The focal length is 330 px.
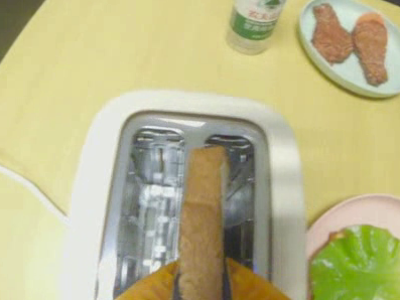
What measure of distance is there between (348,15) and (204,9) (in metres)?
0.249

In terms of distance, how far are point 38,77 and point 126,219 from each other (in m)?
0.330

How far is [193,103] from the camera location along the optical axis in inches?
7.21

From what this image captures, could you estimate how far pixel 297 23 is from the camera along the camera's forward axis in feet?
1.554

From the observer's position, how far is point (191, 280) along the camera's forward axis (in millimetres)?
109

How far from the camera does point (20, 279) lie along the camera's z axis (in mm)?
285

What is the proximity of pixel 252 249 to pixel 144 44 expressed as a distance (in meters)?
0.363

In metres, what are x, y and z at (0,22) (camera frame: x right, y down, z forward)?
(-0.419, -0.297, 0.549)

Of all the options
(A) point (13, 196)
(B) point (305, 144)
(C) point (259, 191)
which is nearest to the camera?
(C) point (259, 191)

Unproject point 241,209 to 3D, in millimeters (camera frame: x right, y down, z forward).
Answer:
(22, 37, 176)

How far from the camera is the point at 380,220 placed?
0.331 metres

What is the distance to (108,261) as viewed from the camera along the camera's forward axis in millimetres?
136

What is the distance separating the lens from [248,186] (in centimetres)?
17.8

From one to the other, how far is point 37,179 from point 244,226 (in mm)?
259

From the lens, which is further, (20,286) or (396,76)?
(396,76)

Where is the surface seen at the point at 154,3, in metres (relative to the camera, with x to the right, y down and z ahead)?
(-0.073, -0.262, 0.467)

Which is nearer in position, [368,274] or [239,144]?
[239,144]

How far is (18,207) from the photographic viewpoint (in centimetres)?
31.8

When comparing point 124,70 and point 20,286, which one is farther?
point 124,70

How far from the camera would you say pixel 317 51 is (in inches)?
16.74

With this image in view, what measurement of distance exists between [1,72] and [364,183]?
1.661ft

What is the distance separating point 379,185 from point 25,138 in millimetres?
434

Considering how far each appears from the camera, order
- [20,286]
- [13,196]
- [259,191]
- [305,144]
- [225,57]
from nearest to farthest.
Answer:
[259,191]
[20,286]
[13,196]
[305,144]
[225,57]
